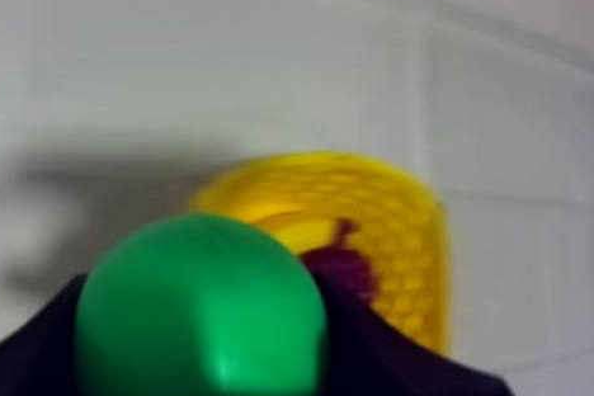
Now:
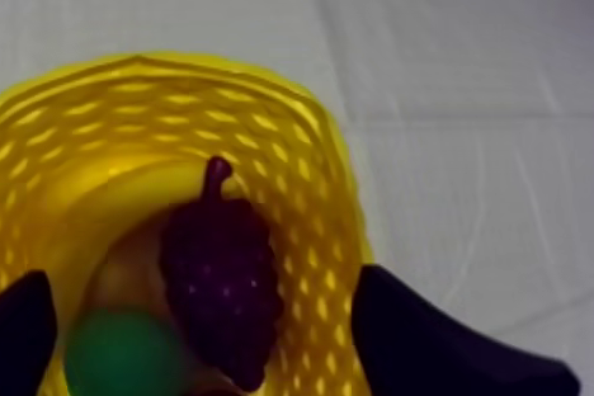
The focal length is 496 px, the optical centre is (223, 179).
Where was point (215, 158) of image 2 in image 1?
[346, 219]
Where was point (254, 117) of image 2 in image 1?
[389, 200]
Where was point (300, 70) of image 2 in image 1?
[403, 146]
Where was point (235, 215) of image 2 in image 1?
[358, 266]
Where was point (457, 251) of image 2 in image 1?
[487, 306]
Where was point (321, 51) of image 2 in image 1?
[421, 132]
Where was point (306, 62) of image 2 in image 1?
[409, 140]
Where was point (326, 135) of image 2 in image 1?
[439, 227]
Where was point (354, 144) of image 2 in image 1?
hidden
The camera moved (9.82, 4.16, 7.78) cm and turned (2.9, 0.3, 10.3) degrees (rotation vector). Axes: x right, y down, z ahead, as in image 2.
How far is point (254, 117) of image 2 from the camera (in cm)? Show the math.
In image 1: (389, 200)
Lens distortion: too large to triangulate
Estimated depth ≈ 25.2 cm
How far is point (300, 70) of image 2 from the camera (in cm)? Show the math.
In image 1: (403, 146)
Lens distortion: too large to triangulate
Estimated depth ≈ 34.5 cm
